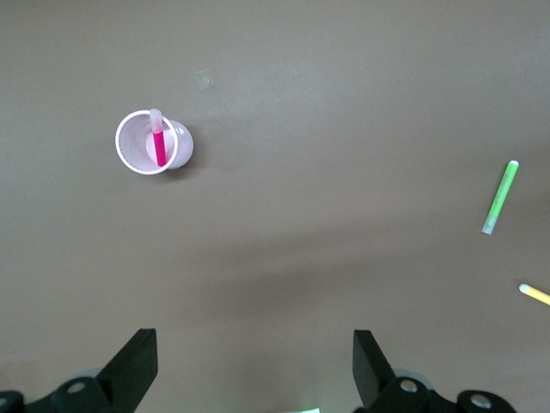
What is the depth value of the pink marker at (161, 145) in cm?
51.1 centimeters

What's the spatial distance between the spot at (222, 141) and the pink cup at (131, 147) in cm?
14.4 centimeters

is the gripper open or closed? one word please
open

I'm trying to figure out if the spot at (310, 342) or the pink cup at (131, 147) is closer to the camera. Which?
The pink cup at (131, 147)

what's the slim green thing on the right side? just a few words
a green marker

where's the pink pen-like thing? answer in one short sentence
it's inside the white cup.

